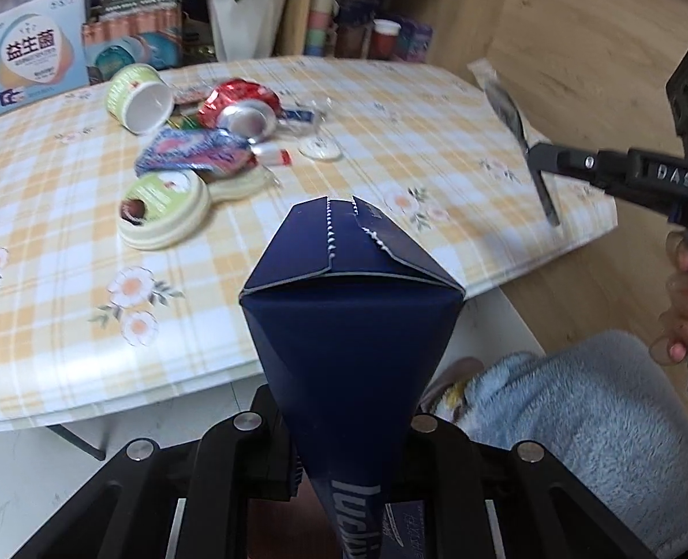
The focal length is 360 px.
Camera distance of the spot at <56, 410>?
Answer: Around 7.2 inches.
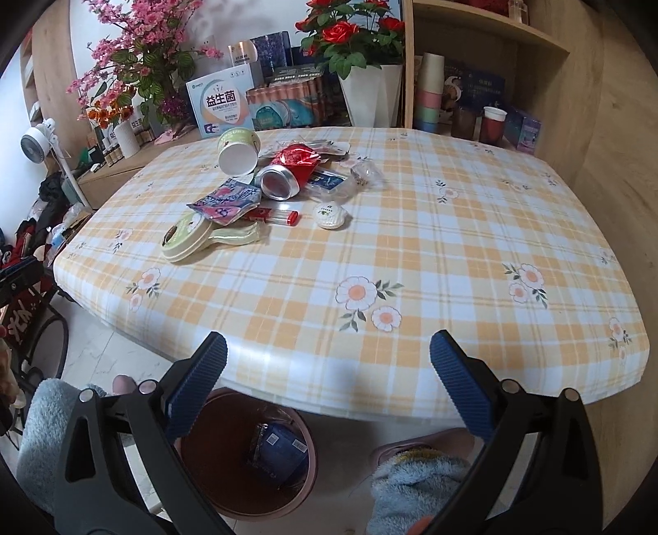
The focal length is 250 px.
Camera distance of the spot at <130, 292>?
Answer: Around 10.4 inches.
